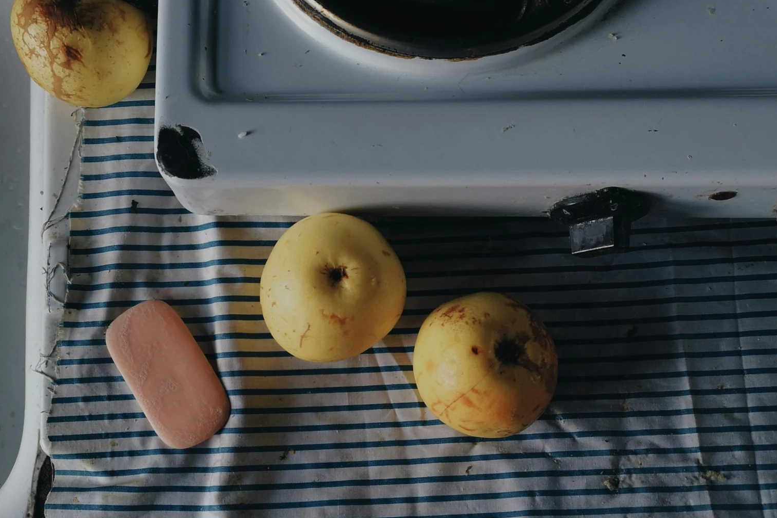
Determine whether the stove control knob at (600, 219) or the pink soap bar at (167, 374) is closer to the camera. the stove control knob
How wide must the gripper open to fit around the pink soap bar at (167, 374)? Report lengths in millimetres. 41 millimetres
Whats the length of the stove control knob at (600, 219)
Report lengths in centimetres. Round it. 4 centimetres
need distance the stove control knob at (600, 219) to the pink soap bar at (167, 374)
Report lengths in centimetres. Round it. 24 centimetres
